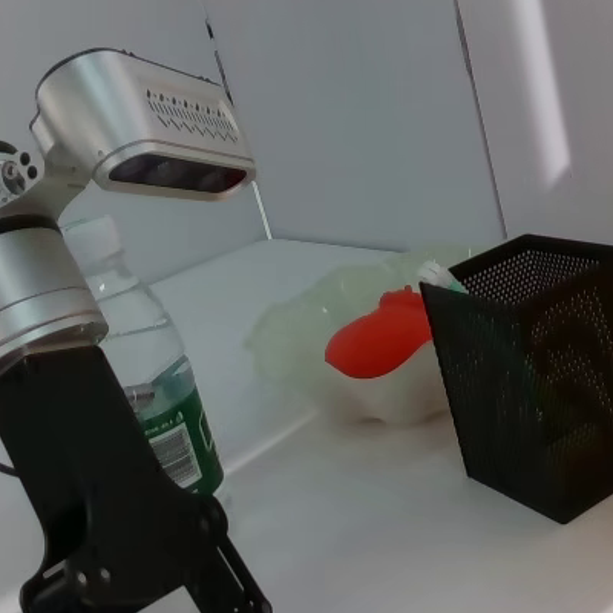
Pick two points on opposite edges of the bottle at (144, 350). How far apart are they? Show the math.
Physical span ≈ 15.6 cm
Edges: (81, 222), (218, 497)
Apparent span = √((218 − 81)² + (497 − 222)²) = 307 px
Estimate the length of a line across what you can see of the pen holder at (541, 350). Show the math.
Physical span ≈ 13.6 cm
Edges: (517, 239), (582, 510)
Apparent span = √((582 − 517)² + (510 − 239)²) = 279 px
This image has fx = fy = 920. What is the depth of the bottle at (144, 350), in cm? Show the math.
Distance = focal length × physical span / apparent span = 920 × 15.6 / 307 = 46.7 cm
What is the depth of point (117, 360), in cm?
44.0
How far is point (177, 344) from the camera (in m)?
0.464
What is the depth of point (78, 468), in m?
0.312
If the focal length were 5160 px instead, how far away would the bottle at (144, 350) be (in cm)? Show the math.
Distance = focal length × physical span / apparent span = 5160 × 15.6 / 307 = 262.2 cm
